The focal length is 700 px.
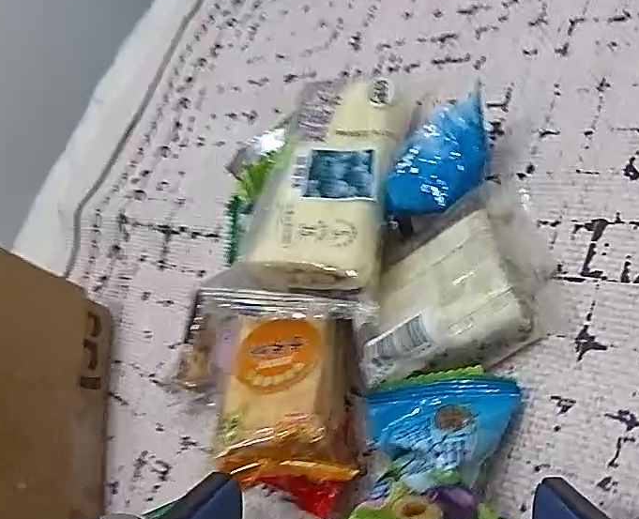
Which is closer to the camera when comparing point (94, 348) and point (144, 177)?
point (94, 348)

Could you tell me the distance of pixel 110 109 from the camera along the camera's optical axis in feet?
1.730

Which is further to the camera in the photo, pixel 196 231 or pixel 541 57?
pixel 196 231

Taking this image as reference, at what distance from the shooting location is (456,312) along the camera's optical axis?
20.1 cm

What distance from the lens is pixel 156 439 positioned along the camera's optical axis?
12.28 inches

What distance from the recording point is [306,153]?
0.262 meters

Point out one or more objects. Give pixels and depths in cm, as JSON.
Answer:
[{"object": "green-purple packet", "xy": [421, 516], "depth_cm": 17.9}]

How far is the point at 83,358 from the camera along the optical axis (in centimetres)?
35.6

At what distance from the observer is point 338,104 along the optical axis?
0.931 ft

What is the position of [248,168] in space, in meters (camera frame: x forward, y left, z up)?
(0.326, 0.033, 0.043)

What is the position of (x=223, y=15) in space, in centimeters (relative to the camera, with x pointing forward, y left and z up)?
(48.2, 7.1, 17.6)

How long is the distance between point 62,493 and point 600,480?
24.1 cm

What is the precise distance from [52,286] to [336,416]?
208mm

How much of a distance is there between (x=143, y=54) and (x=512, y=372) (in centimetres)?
44.0

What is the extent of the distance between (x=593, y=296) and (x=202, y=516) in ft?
0.449

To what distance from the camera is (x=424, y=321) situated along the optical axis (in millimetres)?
205

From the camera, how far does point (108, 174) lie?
0.478m

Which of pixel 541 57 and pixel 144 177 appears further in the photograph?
pixel 144 177
